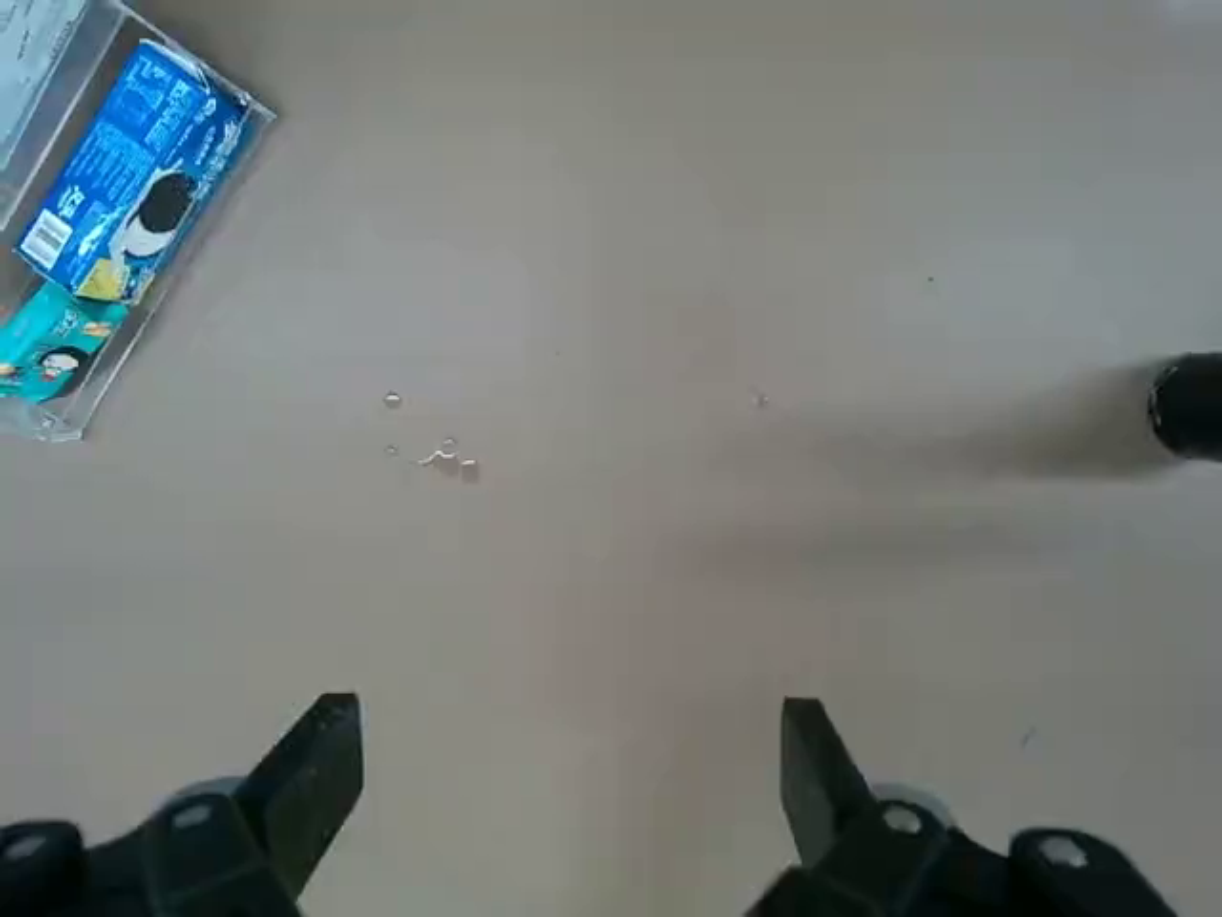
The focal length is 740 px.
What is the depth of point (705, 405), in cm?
59.7
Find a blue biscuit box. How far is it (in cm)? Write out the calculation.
Pixel: (134, 186)
Edge pixels: (71, 290), (204, 71)
Apparent size = sqrt((204 - 71)^2 + (290 - 71)^2) = 256 px
Physical size: about 18.0 cm
Depth = focal length * physical size / apparent size = 740 * 18.0 / 256 = 52.0 cm
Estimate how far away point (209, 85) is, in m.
0.52
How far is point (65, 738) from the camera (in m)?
0.64
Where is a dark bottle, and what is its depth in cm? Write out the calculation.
Pixel: (1186, 392)
Edge pixels: (1184, 356), (1184, 457)
Apparent size = 457 - 356 = 101 px
Physical size: about 7.9 cm
Depth = focal length * physical size / apparent size = 740 * 7.9 / 101 = 57.9 cm
